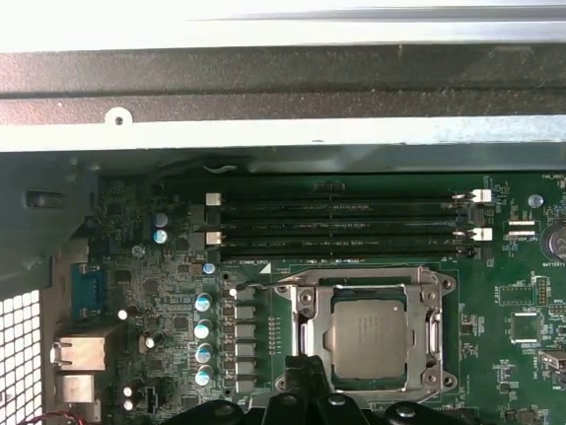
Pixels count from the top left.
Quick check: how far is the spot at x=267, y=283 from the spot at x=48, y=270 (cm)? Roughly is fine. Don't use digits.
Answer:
eleven centimetres
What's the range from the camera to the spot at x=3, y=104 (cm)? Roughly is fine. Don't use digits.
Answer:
seven centimetres
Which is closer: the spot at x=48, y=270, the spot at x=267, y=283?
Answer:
the spot at x=48, y=270
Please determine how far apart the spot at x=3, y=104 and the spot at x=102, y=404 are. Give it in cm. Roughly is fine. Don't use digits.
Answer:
nineteen centimetres
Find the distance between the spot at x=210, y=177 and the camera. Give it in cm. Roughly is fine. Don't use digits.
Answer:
twenty-two centimetres
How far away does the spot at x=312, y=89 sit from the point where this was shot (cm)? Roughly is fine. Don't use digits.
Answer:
seven centimetres
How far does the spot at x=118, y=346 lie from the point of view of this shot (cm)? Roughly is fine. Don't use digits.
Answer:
twenty-one centimetres
